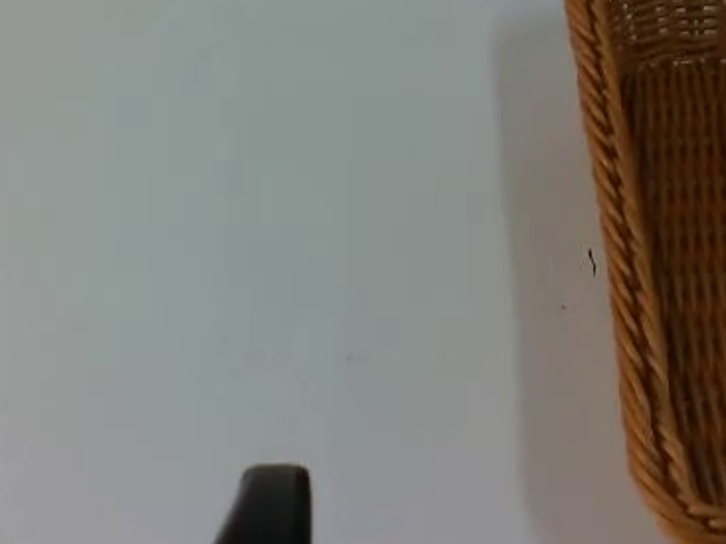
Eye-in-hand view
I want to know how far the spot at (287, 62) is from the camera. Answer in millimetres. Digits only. 580
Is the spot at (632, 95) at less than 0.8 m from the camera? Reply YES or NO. YES
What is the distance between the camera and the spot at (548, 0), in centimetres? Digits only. 60.8
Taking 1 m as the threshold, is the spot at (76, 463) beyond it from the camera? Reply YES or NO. NO
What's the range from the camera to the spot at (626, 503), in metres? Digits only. 0.440
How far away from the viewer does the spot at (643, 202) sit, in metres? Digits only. 0.518
